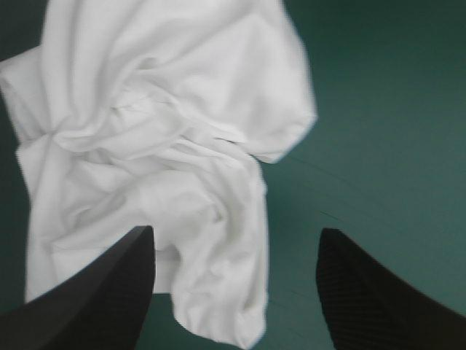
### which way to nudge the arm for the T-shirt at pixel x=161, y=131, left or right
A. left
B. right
A

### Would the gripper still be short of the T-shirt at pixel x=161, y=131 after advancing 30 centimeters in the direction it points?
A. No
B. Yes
A

